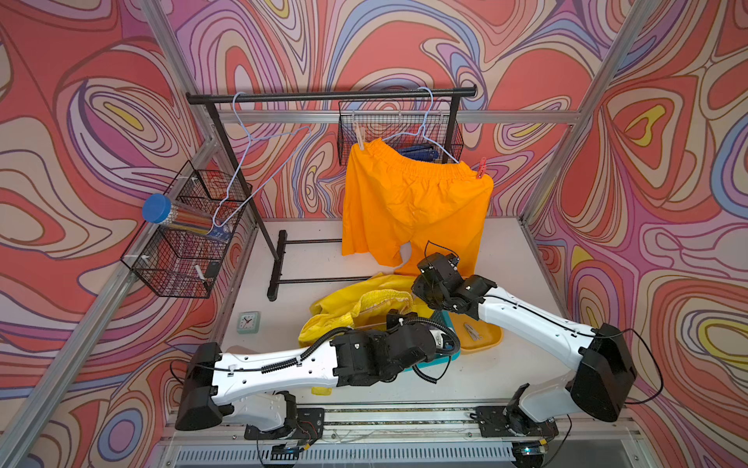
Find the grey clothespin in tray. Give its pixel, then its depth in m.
(475, 335), 0.874 m
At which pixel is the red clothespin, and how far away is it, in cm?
(484, 164), 105.1 cm
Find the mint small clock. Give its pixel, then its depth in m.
(250, 321), 0.909 m
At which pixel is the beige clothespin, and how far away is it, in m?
(361, 133), 0.766 m
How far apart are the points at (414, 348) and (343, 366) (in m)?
0.117
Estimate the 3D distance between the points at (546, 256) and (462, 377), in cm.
62.3
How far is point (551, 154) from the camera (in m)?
1.033
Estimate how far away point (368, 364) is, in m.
0.463
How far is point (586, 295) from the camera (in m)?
0.921
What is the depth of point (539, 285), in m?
1.026
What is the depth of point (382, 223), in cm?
99.4
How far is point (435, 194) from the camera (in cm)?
75.4
